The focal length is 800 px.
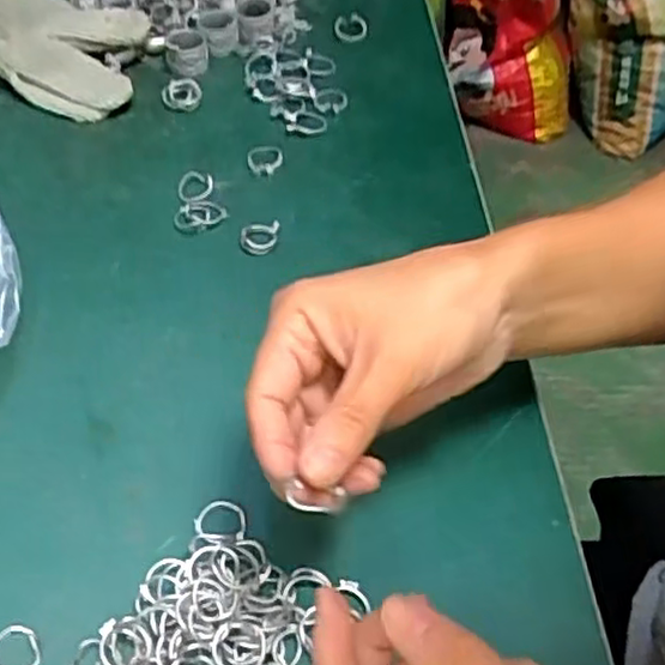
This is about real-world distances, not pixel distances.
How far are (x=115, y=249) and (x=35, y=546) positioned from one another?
0.591ft

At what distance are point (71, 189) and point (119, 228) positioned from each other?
48 millimetres

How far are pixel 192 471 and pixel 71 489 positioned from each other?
55 millimetres

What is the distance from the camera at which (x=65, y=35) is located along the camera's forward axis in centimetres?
54.6

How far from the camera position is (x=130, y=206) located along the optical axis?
1.526 ft

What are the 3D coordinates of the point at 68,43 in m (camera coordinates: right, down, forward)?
(-0.172, -0.182, 0.540)

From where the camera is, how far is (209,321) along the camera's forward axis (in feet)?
1.36

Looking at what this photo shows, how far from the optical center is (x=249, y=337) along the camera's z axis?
409 mm

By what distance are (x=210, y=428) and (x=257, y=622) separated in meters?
0.10

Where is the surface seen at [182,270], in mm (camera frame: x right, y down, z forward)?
(-81, -31, 432)

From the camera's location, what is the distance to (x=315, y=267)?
439mm

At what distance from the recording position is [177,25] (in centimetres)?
59.1

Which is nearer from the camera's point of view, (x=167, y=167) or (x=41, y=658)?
(x=41, y=658)

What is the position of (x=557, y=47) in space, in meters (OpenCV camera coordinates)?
(0.440, -0.550, 1.742)

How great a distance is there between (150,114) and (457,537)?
337 mm

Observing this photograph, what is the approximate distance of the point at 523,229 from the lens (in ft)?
1.05

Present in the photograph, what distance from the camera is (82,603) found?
1.002 ft

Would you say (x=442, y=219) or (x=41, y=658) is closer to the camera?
(x=41, y=658)

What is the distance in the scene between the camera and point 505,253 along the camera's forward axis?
0.985 ft

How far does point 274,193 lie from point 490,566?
0.25 meters
